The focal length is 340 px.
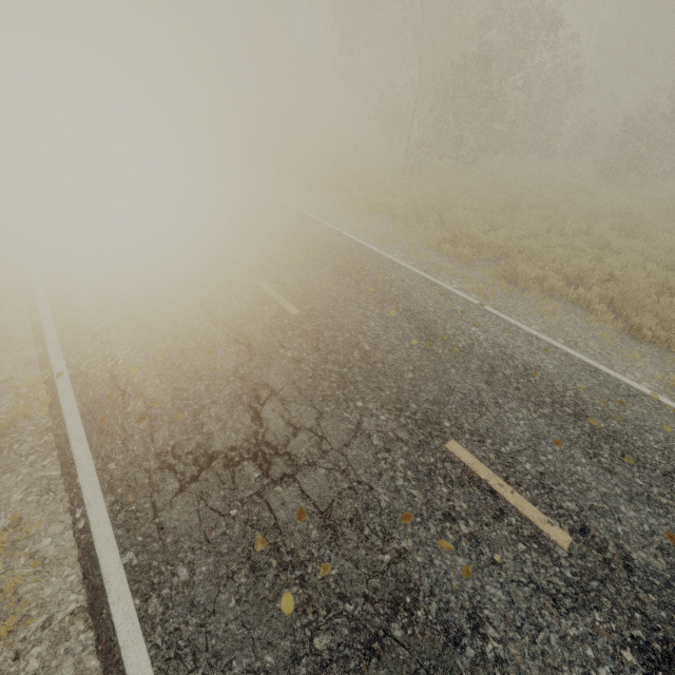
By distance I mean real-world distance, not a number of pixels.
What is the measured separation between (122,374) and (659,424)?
25.9 ft

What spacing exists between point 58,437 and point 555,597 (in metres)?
5.74

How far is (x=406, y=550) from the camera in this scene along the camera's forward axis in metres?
3.33

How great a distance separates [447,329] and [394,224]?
6.13 meters

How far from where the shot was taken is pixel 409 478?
12.9 ft

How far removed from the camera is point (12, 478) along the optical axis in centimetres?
387

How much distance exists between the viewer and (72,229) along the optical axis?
8750 millimetres

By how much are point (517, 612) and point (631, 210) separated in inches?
690

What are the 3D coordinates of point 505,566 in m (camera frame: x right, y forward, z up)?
(1.63, 3.27, -2.22)

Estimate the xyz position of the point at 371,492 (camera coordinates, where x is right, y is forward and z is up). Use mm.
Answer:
(383, 3768, -1725)

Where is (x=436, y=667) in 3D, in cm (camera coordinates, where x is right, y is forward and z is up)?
(79, 270, -263)

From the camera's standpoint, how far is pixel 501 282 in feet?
27.1

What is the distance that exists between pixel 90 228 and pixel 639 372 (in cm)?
1279

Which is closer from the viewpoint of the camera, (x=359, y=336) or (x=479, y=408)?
(x=479, y=408)

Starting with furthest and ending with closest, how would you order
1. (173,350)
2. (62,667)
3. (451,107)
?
1. (451,107)
2. (173,350)
3. (62,667)

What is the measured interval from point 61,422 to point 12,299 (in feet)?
13.0

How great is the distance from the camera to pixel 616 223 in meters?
12.2

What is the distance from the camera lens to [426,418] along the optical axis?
4.61 meters

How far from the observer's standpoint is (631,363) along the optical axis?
20.8 feet

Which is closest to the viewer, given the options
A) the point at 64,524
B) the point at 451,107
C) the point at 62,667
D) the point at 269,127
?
the point at 62,667

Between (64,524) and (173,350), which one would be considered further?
(173,350)

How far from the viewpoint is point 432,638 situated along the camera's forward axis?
9.28 ft

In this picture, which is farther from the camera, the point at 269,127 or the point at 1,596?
the point at 269,127
